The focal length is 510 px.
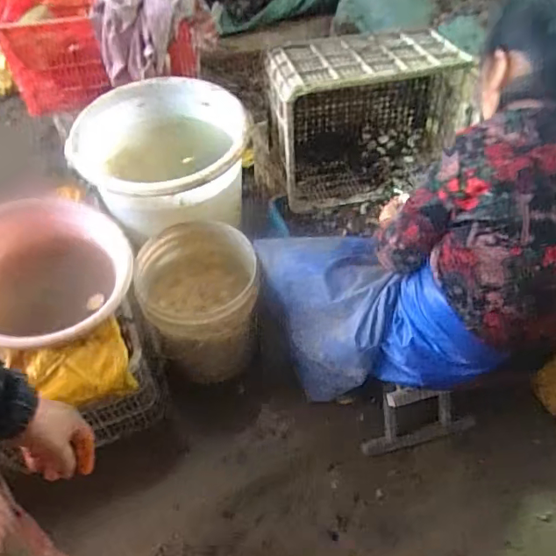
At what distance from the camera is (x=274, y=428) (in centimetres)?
138.4

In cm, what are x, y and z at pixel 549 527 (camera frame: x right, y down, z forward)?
(65.4, 60.1, 122.1)

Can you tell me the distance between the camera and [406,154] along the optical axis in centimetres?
165.2

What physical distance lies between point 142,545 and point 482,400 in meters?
0.949

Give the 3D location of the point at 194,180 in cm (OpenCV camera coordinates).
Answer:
(-21.2, -24.8, 128.5)

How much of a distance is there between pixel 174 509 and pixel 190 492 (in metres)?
0.058

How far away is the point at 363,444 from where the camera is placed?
1334 millimetres

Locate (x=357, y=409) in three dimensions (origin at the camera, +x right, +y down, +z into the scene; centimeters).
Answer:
(21.4, 35.4, 136.6)

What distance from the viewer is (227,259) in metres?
1.370

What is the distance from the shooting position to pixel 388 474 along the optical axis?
1291 mm

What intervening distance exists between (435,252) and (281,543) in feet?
2.597

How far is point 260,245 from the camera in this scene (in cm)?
132.9

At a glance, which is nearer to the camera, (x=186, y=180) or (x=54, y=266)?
(x=54, y=266)

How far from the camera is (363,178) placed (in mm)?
1547

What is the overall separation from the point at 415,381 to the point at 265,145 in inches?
42.97

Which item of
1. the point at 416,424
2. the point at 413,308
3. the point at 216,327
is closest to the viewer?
the point at 413,308

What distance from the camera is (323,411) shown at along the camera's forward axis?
54.49 inches

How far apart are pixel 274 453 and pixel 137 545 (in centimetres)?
39.3

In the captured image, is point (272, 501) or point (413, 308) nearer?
point (413, 308)

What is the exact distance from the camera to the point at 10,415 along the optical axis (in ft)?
1.622

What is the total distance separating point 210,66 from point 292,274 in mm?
1606

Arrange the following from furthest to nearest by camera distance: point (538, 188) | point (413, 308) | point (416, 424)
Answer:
point (416, 424)
point (413, 308)
point (538, 188)

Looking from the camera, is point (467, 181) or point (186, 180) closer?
point (467, 181)
